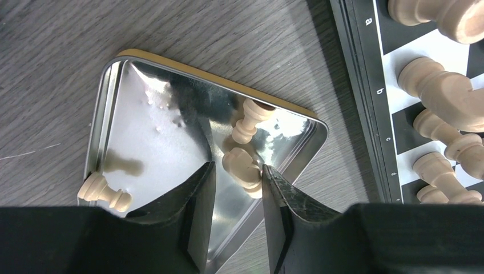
<question>From which side should air be blown at the tin lid located at x=142, y=126 to move it toward the photo's middle, left or right?
A. right B. left</question>
<answer>B</answer>
<question>To get the board located at x=365, y=85 more centred, should the arm rotate the camera a bit right?
A. yes B. no</question>
<answer>A</answer>
